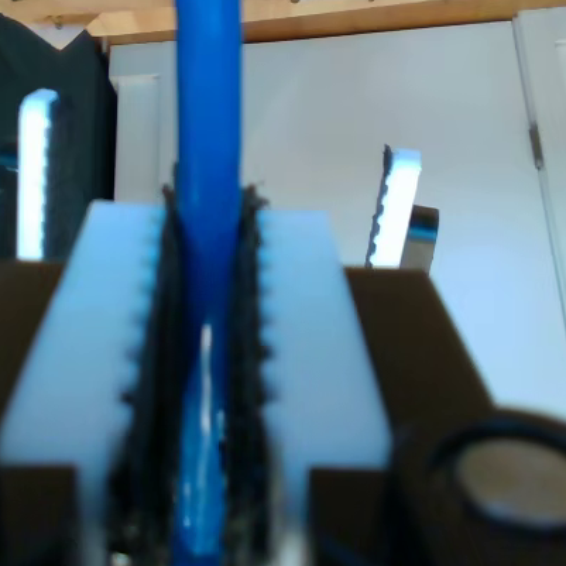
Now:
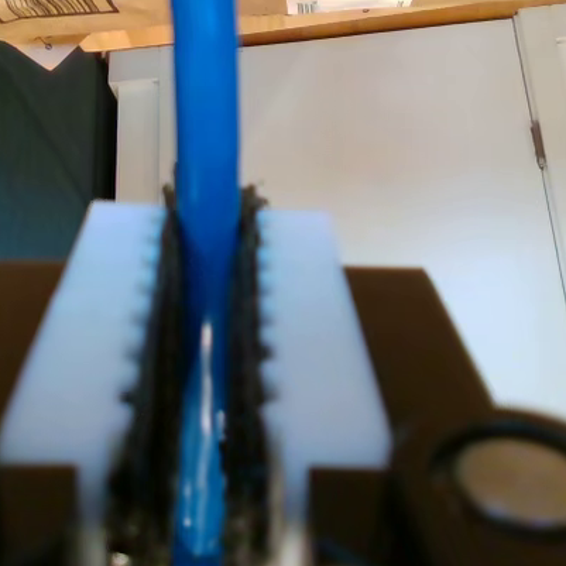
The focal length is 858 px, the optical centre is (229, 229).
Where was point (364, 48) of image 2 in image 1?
[365, 48]
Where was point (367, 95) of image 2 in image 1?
[367, 94]
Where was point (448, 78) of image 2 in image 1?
[447, 79]
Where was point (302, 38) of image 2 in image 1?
[304, 36]
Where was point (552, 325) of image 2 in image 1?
[547, 325]
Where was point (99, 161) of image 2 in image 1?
[99, 155]
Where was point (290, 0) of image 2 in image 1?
out of view
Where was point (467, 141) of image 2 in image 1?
[466, 142]
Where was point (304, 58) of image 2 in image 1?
[304, 57]
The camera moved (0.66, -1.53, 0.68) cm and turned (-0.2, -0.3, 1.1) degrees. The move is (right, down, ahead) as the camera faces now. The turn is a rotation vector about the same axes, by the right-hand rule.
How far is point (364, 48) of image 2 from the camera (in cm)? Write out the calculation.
Match in image 1: (365, 48)
Lens distortion: small
Corrected for the turn = (365, 48) rotated by (0.2, 0.3, -1.1) degrees = (366, 42)
Parallax in y = 42 − 48 = -6 px, too small to triangulate
Estimated depth ≈ 215.2 cm
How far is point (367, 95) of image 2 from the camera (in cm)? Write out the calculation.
Match in image 1: (367, 94)
Lens distortion: small
Corrected for the turn = (367, 94) rotated by (0.2, 0.3, -1.1) degrees = (369, 88)
Parallax in y = 88 − 95 = -7 px, too small to triangulate
Estimated depth ≈ 208.9 cm
